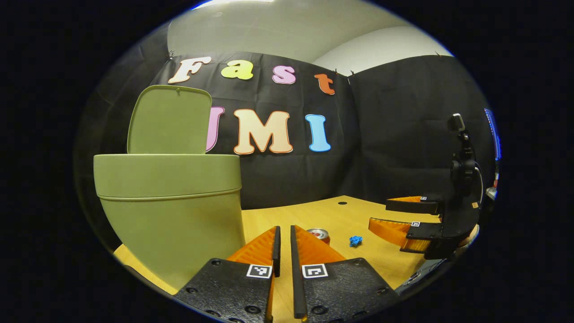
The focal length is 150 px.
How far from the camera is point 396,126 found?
2.278 feet

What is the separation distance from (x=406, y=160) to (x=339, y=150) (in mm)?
472

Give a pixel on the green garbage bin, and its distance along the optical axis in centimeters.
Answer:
(170, 211), 9.9 centimeters

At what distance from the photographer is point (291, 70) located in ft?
2.876

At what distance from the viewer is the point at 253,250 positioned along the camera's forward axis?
87 millimetres

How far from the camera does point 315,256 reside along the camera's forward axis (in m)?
0.077

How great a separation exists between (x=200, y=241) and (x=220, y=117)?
0.727 m

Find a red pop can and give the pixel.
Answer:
(319,234)

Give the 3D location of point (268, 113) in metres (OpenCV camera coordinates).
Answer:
(-0.106, -0.330, 0.781)

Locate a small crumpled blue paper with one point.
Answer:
(355,241)

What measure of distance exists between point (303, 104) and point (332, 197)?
735 millimetres

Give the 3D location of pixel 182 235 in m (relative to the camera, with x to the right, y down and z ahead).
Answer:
(-0.115, 0.091, 0.105)

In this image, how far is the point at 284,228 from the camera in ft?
1.547

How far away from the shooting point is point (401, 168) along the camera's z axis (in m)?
0.666

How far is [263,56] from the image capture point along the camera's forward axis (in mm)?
806

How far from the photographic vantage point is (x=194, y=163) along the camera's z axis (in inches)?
4.60

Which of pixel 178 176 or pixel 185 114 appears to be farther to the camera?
pixel 185 114

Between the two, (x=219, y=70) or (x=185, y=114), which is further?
(x=219, y=70)

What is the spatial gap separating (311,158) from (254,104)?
1.648 feet

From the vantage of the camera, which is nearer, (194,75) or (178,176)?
(178,176)
